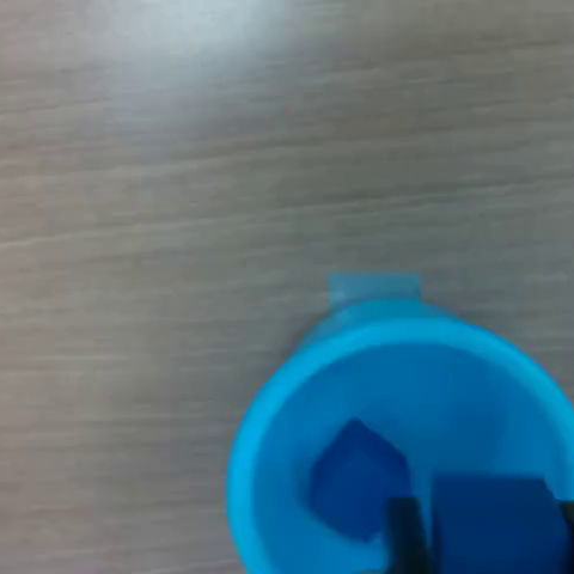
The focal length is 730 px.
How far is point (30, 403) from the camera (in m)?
0.271
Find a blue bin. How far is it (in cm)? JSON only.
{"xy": [465, 405], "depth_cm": 26.0}
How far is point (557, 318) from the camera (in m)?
0.267
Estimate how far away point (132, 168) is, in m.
0.256
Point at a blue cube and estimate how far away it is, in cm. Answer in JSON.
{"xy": [361, 471], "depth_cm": 24.2}
